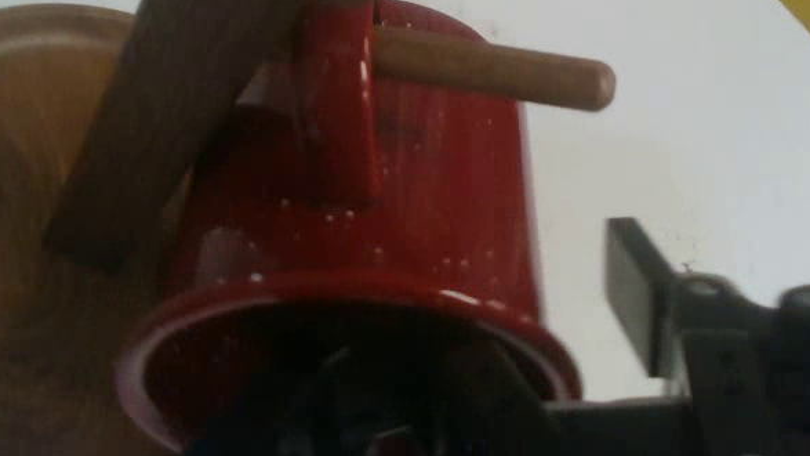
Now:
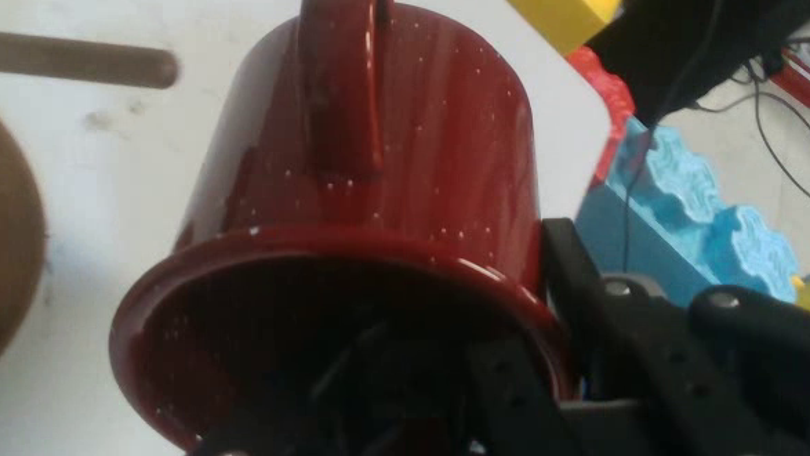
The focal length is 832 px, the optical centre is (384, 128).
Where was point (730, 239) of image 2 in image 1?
out of view
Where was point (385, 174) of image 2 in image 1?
moved
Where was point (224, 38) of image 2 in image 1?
[490, 27]
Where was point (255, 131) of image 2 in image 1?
moved
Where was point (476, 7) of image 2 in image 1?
[749, 3]
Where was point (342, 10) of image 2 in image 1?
moved
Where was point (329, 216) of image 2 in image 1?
moved
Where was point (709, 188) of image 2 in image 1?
out of view
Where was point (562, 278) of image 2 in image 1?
on the gripper
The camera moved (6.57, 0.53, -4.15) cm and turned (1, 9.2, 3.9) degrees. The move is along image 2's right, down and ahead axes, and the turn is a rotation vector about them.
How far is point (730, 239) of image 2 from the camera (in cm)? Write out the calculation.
Match in image 1: out of view, so can't triangulate
Depth by eye ~ 92.1 cm
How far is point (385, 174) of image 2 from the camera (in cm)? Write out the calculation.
Match in image 1: it moved, so can't triangulate
Depth by eye ~ 14.1 cm
